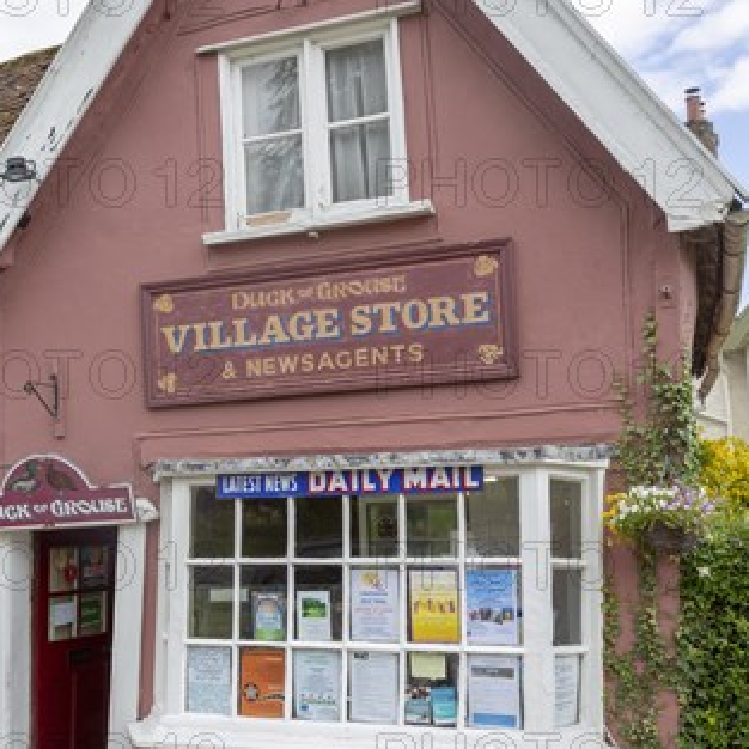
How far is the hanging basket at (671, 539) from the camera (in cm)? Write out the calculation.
Opposite edges: (642, 530), (701, 536)
True size ≈ 35.6 cm
Apparent size = √((701 - 642)² + (536 - 530)²) = 59 px
Focal length ≈ 980 px
Depth = focal length · true size / apparent size = 980 · 35.6 / 59 = 591.3 cm
